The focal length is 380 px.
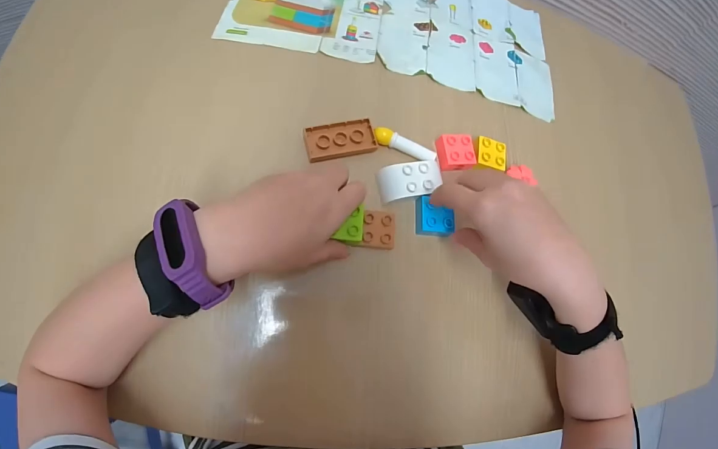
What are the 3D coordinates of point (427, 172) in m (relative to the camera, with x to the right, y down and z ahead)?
(0.062, -0.047, 0.334)

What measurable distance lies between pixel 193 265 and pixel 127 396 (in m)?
0.182

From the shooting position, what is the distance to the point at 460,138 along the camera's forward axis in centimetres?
35.1

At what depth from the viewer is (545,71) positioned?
0.424 m

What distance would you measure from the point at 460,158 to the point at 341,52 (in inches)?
6.56

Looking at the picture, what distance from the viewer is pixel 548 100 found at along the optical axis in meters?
0.413

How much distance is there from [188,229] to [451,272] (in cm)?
23.7

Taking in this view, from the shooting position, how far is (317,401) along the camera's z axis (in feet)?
0.969

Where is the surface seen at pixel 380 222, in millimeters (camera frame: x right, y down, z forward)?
(19, -2, 326)

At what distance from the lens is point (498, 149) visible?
13.99 inches

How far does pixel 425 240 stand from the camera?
0.345 m

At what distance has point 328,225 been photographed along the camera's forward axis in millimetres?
257

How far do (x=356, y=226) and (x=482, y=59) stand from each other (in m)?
0.275

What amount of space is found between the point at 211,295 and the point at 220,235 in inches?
1.44

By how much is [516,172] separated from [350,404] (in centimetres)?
27.4

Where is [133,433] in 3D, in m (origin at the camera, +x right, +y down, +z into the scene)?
(-0.748, 0.685, 0.930)

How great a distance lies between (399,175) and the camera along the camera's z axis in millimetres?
331

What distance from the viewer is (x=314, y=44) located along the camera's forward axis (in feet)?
1.190
